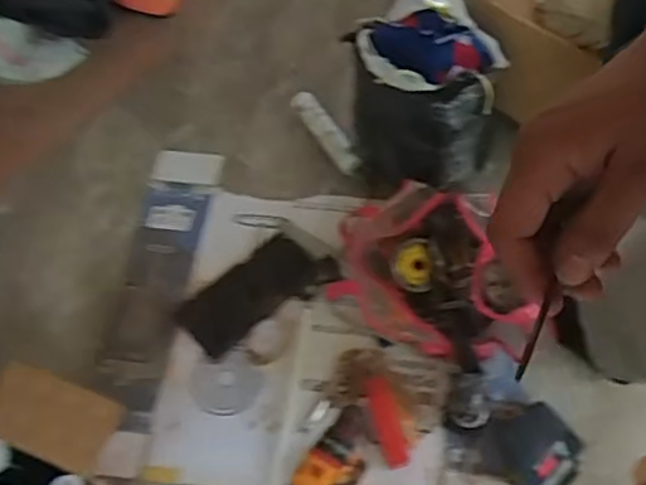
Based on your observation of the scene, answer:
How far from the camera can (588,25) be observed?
126.3 centimetres

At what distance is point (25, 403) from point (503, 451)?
0.753 m

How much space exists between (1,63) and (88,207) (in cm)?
42.5

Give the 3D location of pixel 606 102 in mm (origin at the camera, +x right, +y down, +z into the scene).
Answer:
(128, -63, 306)

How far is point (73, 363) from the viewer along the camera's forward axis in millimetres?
1349

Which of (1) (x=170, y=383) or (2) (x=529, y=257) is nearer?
(2) (x=529, y=257)

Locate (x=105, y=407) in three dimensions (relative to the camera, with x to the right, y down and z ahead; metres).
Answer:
(-0.305, 0.231, 1.031)

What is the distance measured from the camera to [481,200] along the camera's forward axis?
1.250 meters

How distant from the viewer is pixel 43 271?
147.1cm

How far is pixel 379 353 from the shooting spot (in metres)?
1.311

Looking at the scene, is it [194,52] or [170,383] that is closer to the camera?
[170,383]

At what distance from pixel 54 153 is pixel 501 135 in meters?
1.038

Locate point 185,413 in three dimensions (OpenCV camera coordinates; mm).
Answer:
(-243, 304, 1296)

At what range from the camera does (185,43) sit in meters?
1.785

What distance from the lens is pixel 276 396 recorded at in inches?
51.31

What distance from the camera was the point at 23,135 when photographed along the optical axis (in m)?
1.686

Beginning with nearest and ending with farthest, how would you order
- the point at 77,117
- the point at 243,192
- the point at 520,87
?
the point at 520,87 < the point at 243,192 < the point at 77,117

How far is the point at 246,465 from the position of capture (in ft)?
4.110

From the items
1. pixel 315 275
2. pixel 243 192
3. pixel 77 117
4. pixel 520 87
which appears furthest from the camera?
pixel 77 117

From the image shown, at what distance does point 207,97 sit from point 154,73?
0.440ft

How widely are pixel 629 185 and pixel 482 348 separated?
1006mm

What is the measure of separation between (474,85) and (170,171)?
0.683m

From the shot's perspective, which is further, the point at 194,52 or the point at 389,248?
the point at 194,52
